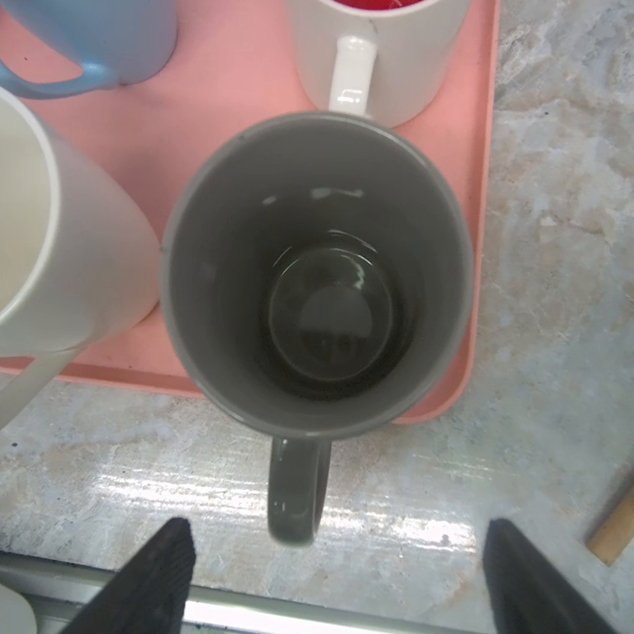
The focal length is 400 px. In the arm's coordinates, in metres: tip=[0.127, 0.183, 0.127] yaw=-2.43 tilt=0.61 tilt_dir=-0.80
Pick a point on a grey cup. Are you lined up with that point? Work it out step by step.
Grey cup: at (315, 288)
Spot straight below the gripper: (354, 450)
Offset right in the picture ≈ -0.021 m
Offset up in the picture ≈ 0.079 m
Picture right, in the arm's axes = (cos(yaw), sin(yaw)) = (cos(-2.43), sin(-2.43)) = (-0.757, -0.653)
Picture up, in the arm's axes = (-sin(yaw), cos(yaw)) = (0.653, -0.757)
Move = offset right × picture right + offset up × picture up = -0.021 × (-0.757, -0.653) + 0.079 × (0.653, -0.757) = (0.067, -0.046) m
Target = tip + move = (0.127, 0.183) + (0.067, -0.046) = (0.194, 0.137) m
Distance to move = √(0.067² + (-0.046)²) = 0.081 m
Lined up (within 0.02 m)? 0.081 ≥ 0.02, so no
